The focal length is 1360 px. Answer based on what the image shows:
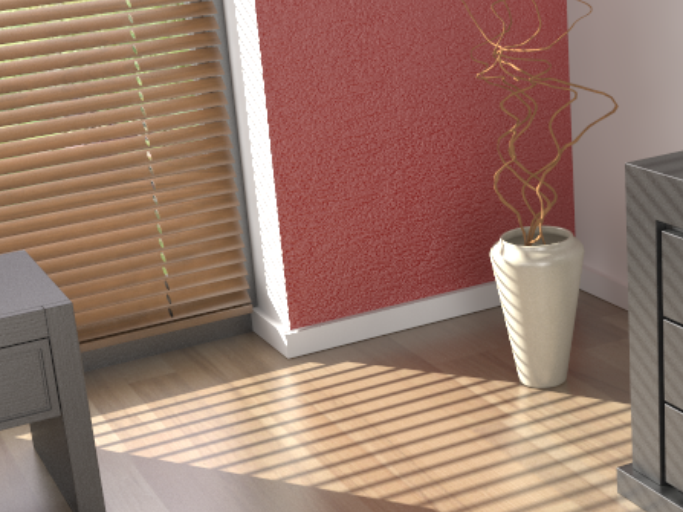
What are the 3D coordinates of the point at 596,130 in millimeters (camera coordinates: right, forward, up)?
(616, 3275, 302)

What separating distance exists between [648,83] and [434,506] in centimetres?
117

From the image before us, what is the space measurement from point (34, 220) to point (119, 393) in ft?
1.42

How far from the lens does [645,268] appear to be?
87.8 inches

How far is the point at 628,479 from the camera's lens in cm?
237

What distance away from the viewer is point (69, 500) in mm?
2536

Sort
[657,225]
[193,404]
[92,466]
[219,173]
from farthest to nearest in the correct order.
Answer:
1. [219,173]
2. [193,404]
3. [92,466]
4. [657,225]

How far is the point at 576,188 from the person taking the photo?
11.2 ft

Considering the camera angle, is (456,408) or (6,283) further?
(456,408)

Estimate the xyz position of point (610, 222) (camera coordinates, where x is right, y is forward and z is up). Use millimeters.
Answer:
(655, 3302, 82)

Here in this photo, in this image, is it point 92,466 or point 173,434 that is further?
point 173,434

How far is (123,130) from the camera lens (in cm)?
308

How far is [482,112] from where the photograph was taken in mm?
3255

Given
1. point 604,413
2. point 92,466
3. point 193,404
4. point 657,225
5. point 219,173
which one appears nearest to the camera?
point 657,225

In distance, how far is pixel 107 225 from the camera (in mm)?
3119

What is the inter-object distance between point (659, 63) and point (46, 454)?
1558 mm

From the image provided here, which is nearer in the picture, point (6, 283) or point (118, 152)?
point (6, 283)

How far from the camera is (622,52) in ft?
10.2

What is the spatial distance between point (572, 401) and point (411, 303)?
0.60m

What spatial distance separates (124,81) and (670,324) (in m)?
1.43

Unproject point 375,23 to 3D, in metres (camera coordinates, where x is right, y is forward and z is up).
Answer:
(0.08, 3.08, 0.53)

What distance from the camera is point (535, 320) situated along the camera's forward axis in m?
2.80

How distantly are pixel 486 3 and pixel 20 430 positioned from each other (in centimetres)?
144
